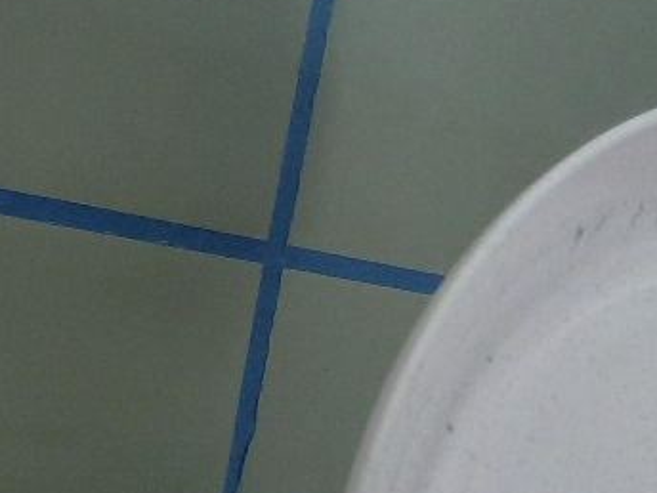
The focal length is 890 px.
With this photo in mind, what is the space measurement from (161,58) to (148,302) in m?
0.100

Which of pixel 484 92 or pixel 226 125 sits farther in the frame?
pixel 484 92

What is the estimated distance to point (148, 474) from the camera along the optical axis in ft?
1.171

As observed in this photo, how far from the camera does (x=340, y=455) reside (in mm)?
395

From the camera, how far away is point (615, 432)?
208 millimetres

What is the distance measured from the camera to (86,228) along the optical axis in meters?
0.344

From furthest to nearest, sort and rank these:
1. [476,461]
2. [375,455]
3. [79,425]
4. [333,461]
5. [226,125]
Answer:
1. [333,461]
2. [226,125]
3. [79,425]
4. [476,461]
5. [375,455]

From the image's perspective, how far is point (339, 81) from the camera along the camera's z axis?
39.1 centimetres

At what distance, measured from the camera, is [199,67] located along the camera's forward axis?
1.192 feet

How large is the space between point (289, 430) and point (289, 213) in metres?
0.094

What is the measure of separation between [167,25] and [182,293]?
11.0 cm

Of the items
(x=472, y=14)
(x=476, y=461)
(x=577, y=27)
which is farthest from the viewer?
(x=577, y=27)

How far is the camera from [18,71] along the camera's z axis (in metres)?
0.332

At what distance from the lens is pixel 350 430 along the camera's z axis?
397 millimetres

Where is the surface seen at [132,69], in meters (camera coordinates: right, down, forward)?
(-0.079, -0.071, 0.351)

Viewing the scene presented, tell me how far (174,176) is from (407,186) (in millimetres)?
110

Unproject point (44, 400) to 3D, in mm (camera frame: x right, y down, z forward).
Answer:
(-109, 59, 338)

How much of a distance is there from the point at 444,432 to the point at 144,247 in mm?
197

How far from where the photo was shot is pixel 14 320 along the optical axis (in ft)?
1.091

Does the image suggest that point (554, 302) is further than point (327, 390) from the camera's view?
No

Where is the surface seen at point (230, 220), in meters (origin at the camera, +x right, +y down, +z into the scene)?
(-0.041, -0.011, 0.371)
